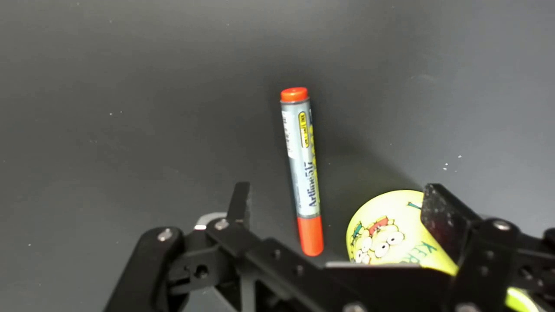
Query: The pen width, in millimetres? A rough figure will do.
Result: 18 millimeters
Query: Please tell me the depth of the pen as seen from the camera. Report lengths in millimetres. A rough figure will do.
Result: 219 millimeters
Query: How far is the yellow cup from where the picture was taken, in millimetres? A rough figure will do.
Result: 202 millimeters
